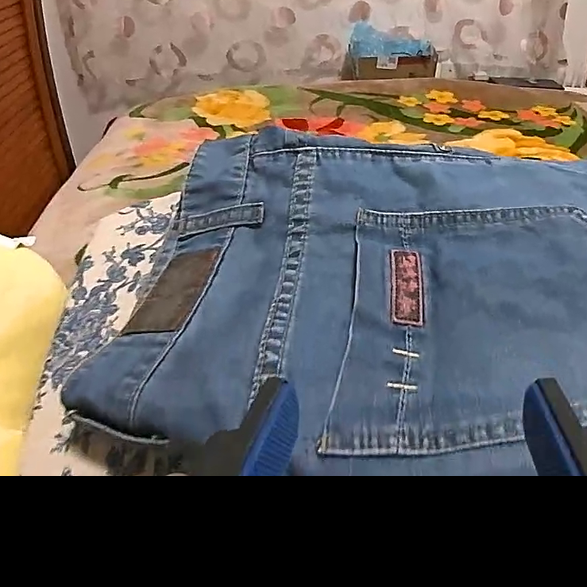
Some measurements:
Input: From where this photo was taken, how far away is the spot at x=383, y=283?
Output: 0.237 m.
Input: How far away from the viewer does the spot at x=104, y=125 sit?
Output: 2.046 m.
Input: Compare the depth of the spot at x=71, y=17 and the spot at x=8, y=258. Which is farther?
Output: The spot at x=71, y=17.
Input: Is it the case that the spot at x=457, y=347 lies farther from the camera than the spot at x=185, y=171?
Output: Nope.
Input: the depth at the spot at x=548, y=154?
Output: 0.967 m.
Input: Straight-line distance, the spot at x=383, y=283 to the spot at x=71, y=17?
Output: 2.058 m.
